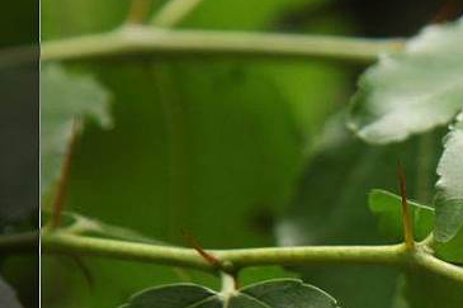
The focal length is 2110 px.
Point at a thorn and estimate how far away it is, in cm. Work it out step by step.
Location: (64, 180)
Edge pixels: (52, 228), (75, 119)
Size in the image = √((75 − 52)² + (228 − 119)²) = 111 px
Real size ≈ 1.3 cm
Depth = focal length × real size / size in the image = 2110 × 1.3 / 111 = 24.7 cm
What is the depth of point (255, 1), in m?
0.36
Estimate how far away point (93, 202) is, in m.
0.31
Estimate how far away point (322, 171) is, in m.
0.29
